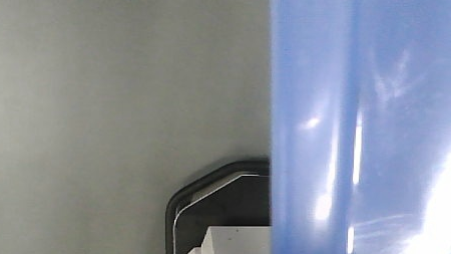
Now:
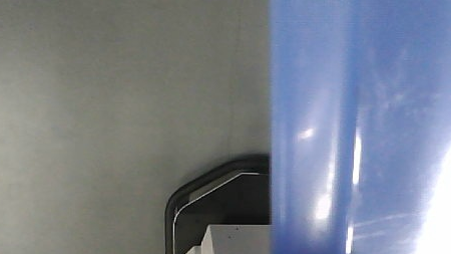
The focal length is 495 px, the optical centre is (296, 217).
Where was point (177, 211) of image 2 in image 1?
[178, 212]
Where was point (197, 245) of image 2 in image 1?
[198, 247]
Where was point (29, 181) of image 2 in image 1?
[30, 182]
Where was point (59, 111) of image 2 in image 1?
[60, 113]
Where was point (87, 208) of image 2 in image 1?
[87, 209]
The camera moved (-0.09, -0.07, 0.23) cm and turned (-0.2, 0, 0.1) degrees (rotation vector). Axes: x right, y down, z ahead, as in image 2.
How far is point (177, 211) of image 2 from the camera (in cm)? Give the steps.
Same point in image 1: (178, 212)
Lens distortion: small
Without the rotation = (178, 212) rotated by (0.2, 0, -0.1) degrees = (178, 210)
Disparity in x = 178 − 177 = 1 px, too small to triangulate
Depth by eye ≈ 97.4 cm
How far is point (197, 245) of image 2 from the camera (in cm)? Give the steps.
Same point in image 1: (198, 247)
Lens distortion: small
Without the rotation = (198, 247) rotated by (0.2, 0, -0.1) degrees = (198, 245)
Disparity in x = 198 − 197 = 1 px, too small to triangulate
Depth by eye ≈ 97.1 cm
